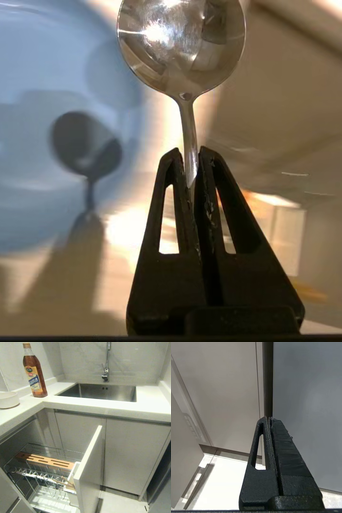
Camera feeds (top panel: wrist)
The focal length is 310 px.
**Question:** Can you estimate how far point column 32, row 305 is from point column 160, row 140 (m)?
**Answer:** My estimate is 0.153 m.

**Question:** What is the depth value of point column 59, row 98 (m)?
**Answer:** Depth: 0.229 m.

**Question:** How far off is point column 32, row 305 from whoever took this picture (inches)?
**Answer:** 8.0 in from the camera.

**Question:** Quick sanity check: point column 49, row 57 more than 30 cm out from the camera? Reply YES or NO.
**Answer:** NO

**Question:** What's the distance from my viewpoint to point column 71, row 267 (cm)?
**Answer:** The camera is 21.5 cm from point column 71, row 267.

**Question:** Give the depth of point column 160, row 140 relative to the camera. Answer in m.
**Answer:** 0.255 m.

